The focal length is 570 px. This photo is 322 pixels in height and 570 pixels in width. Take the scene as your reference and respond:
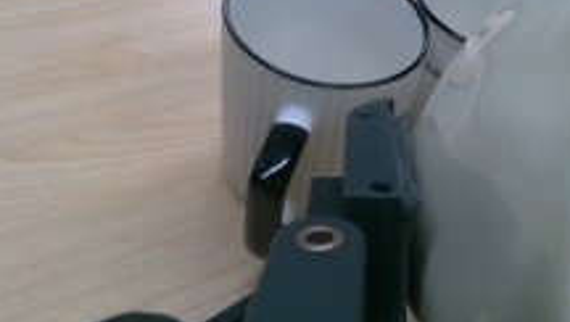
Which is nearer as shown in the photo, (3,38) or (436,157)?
(436,157)

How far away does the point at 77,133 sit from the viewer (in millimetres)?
307

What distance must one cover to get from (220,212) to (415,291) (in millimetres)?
203

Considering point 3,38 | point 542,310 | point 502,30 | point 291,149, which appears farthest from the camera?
point 3,38

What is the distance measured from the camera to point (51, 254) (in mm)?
262

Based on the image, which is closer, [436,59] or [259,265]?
[436,59]

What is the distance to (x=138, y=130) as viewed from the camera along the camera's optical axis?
0.311 meters

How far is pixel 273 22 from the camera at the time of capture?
10.41 inches

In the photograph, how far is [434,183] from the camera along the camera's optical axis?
84 mm

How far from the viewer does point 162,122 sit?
31.6 centimetres

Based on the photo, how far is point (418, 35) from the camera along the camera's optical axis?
0.773 ft

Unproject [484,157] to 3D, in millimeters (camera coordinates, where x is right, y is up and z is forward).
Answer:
(26, 0, 73)

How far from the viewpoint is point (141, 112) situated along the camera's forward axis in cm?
31.9

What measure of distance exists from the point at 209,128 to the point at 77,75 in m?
0.082

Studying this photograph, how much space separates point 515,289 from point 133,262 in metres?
0.220

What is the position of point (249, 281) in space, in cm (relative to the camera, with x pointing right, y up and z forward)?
(-1.5, -5.2, 26.0)

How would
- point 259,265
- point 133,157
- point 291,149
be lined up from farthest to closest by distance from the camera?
point 133,157
point 259,265
point 291,149

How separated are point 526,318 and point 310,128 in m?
0.155

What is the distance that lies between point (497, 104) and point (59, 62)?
31.1 cm

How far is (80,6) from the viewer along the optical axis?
0.375 meters

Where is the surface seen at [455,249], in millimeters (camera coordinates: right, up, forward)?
(23, -12, 76)

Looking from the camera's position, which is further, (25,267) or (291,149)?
(25,267)

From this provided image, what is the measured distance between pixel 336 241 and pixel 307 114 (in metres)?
0.141
